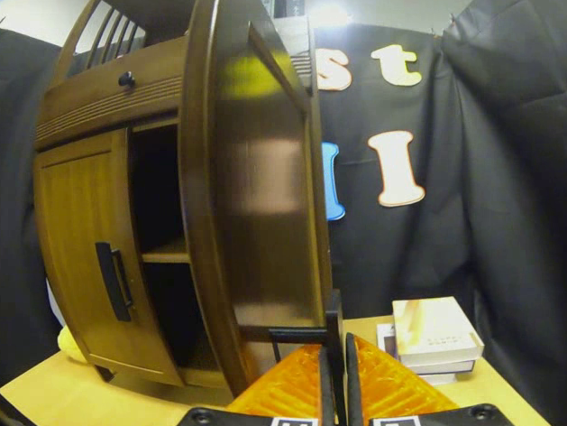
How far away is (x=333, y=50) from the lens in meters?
1.087

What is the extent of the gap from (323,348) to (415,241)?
1.073 m

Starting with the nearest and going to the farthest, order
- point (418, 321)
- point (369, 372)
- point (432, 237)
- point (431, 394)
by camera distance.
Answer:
point (431, 394)
point (369, 372)
point (418, 321)
point (432, 237)

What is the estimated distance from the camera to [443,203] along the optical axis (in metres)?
1.014

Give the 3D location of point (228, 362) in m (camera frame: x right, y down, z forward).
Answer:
(-0.030, 0.082, 0.124)

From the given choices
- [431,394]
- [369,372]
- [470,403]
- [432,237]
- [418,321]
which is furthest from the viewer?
[432,237]

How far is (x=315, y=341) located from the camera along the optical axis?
0.118 m

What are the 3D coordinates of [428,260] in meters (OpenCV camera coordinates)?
(0.578, 0.220, 1.044)

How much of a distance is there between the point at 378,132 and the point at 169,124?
2.999 feet

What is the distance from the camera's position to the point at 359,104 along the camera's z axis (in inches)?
42.80

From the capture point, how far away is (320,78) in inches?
42.58

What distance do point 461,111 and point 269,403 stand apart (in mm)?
1260

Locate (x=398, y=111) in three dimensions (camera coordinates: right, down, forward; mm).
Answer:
(461, -482, 1059)

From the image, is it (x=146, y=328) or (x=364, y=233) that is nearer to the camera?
(x=146, y=328)

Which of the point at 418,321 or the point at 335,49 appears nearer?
the point at 418,321

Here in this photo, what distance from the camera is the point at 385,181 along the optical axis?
3.495 ft

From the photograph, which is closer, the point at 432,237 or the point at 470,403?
the point at 470,403

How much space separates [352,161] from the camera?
109.0 cm

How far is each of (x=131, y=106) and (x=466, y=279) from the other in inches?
47.96

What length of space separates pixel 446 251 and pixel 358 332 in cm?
53.2

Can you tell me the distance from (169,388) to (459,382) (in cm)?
64.9

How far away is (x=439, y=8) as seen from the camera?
102.4cm

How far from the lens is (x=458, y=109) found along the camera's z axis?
974mm
